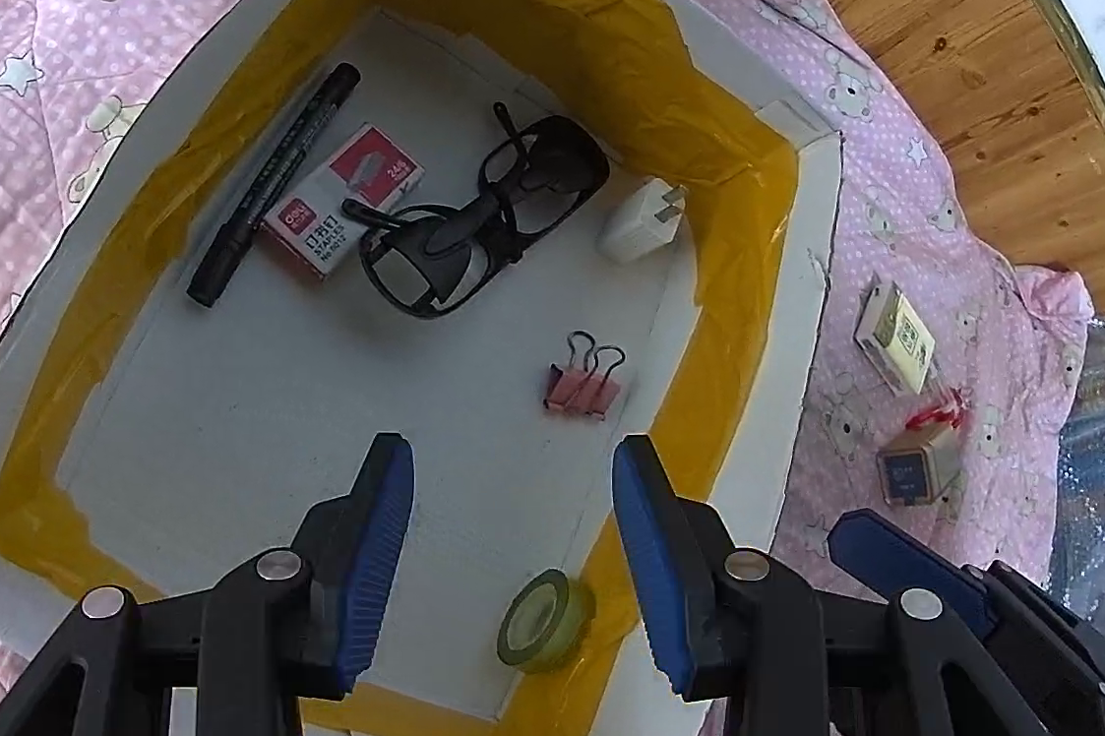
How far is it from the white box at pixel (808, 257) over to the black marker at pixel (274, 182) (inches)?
9.0
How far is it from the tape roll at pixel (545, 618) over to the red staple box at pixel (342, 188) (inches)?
8.1
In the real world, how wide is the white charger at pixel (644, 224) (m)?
0.031
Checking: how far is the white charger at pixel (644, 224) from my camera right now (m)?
0.287
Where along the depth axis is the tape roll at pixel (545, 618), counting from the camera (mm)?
231
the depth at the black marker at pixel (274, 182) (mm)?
246
